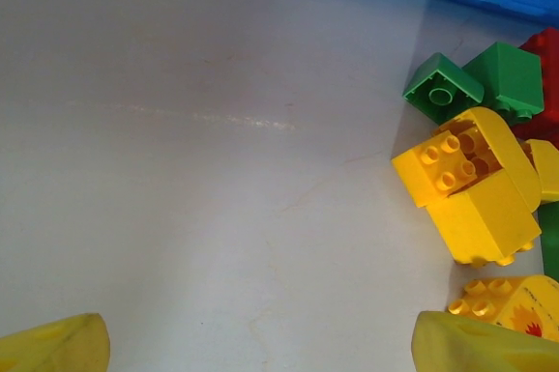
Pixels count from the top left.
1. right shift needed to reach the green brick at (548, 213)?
yes
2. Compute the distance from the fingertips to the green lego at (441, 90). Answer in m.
around 0.192m
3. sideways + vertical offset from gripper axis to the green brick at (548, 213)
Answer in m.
right 0.177m / down 0.040m
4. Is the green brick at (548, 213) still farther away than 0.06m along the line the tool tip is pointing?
yes
